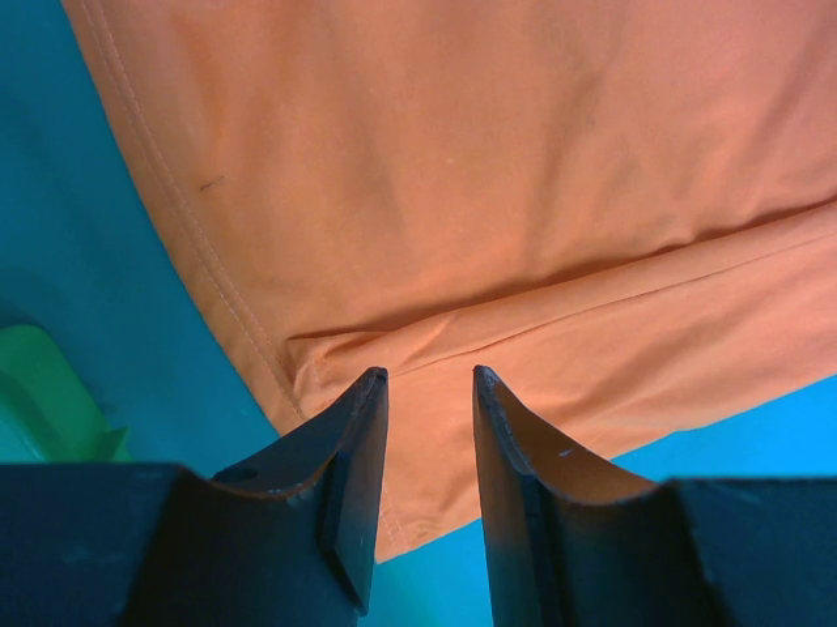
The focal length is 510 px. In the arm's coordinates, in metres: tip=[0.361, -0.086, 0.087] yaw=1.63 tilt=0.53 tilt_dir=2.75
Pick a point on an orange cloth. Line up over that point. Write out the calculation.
Orange cloth: at (573, 196)
Going straight down, the gripper lands at: (389, 300)
Offset right in the image: about 0.076 m
Offset up in the image: about 0.039 m
Image right, in the arm's axes = (cos(yaw), sin(yaw)) = (cos(1.63), sin(1.63)) = (-0.059, 0.998)
Image up, in the arm's axes = (-sin(yaw), cos(yaw)) = (-0.998, -0.059)
Move = offset right * image right + offset up * image up = 0.076 * (-0.059, 0.998) + 0.039 * (-0.998, -0.059) = (-0.043, 0.074) m
Target = tip + move = (0.361, -0.086) + (-0.043, 0.074) = (0.318, -0.012) m
Distance to move = sqrt((-0.043)^2 + 0.074^2) = 0.086 m
Lined up before moving (within 0.02 m)? 0.086 >= 0.02, so no
